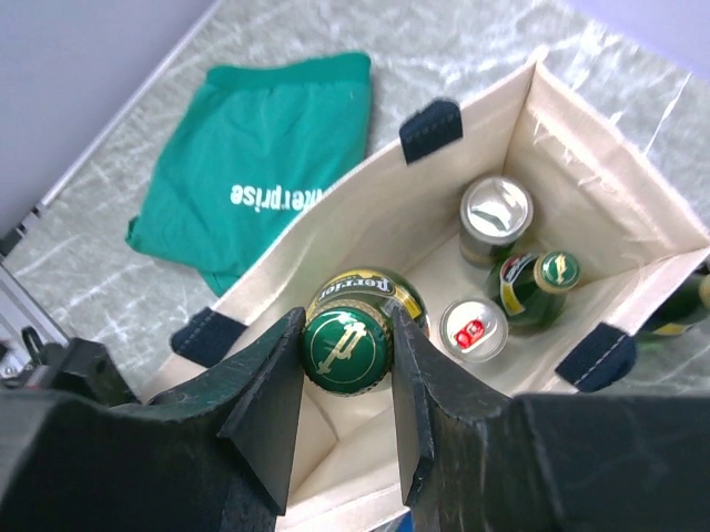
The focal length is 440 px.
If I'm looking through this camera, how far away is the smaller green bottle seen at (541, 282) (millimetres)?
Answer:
296 millimetres
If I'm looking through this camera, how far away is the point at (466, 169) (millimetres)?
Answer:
330 millimetres
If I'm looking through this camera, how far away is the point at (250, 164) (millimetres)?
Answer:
486 millimetres
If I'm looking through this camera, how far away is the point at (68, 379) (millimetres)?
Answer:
222 millimetres
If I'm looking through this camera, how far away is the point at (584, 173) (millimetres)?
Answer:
262 millimetres
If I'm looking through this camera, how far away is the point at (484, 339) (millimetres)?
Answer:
341 millimetres
